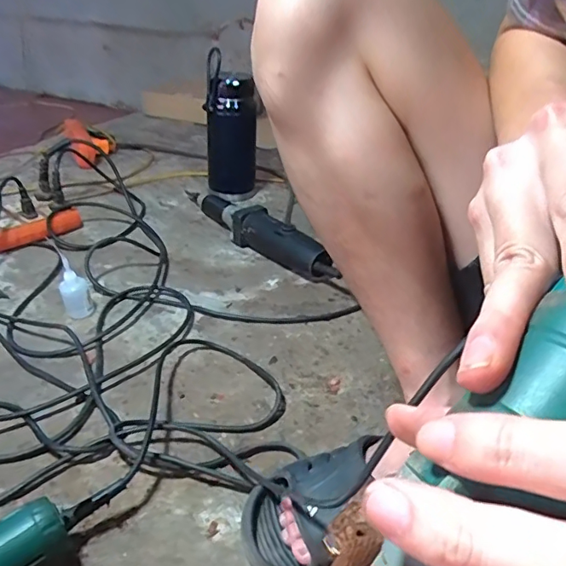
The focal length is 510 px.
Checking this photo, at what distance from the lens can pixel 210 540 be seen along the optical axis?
1.512 feet

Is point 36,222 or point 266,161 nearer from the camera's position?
point 36,222

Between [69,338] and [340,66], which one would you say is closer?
[340,66]

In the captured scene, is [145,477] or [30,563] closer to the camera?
[30,563]

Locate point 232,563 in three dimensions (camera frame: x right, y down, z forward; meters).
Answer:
(-0.044, 0.243, 0.442)

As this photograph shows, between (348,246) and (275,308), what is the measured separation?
0.37 metres

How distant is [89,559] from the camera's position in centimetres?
43.1

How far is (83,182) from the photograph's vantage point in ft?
3.59

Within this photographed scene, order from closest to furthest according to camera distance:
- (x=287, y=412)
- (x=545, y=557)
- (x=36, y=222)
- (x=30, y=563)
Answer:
(x=545, y=557) < (x=30, y=563) < (x=287, y=412) < (x=36, y=222)

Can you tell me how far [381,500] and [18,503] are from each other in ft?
1.53

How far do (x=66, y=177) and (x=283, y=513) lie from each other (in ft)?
2.96

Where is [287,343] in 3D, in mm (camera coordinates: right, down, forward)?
(6, 81, 677)

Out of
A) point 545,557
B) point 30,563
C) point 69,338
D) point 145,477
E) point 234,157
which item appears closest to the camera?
point 545,557

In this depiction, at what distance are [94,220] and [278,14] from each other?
2.274 feet

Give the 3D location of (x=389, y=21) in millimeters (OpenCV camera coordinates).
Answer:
(68, -167, 327)

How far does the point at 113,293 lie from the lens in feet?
2.48

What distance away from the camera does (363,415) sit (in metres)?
0.58

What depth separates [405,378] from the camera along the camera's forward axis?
443mm

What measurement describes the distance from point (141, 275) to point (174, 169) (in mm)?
460

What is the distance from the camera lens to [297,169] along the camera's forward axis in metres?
0.38

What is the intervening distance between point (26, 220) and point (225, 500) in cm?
61.4

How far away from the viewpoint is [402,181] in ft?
1.18

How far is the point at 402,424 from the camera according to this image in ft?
0.58
